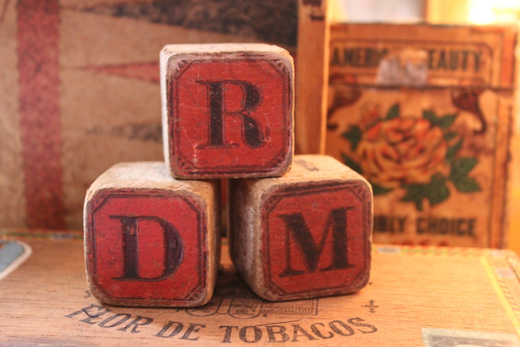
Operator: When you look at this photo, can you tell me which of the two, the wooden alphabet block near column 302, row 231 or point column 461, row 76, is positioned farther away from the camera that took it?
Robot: point column 461, row 76
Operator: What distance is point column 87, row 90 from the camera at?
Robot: approx. 359 mm
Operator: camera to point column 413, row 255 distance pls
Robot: approx. 341 mm
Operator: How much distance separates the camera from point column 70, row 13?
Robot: approx. 354 mm
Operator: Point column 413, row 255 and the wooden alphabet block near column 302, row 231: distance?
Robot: approx. 72 mm
